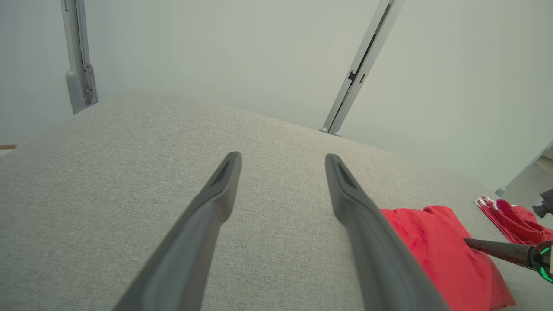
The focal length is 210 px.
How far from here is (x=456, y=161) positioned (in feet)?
3.256

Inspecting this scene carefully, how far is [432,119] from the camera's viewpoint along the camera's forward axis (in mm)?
890

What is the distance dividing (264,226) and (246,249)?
37mm

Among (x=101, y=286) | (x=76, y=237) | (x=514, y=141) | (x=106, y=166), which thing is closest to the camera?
(x=101, y=286)

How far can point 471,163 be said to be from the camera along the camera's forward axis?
989 millimetres

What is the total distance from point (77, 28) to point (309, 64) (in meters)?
0.818

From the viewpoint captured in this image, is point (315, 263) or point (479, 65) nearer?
point (315, 263)

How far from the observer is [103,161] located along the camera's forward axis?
26.9 centimetres

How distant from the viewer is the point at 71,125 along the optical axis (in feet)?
1.054

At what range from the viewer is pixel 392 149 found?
970 millimetres

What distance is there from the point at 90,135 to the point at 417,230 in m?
0.511

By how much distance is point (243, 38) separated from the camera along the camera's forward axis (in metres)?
0.747

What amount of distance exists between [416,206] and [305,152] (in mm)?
223

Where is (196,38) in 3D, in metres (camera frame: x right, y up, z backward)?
(-0.292, 0.395, -0.746)

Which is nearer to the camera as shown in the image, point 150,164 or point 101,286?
point 101,286

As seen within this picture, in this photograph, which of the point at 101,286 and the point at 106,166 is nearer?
the point at 101,286

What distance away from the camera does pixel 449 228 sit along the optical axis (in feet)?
1.037

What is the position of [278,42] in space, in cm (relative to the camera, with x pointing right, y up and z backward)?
(0.1, 38.0, -75.4)

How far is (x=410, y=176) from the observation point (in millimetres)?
479

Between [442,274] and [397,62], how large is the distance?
0.754m

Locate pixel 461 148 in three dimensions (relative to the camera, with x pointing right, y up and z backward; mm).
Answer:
(852, -3, -953)

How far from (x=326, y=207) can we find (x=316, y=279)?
0.103 metres

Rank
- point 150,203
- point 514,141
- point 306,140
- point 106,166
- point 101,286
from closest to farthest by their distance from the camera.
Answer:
point 101,286 → point 150,203 → point 106,166 → point 306,140 → point 514,141
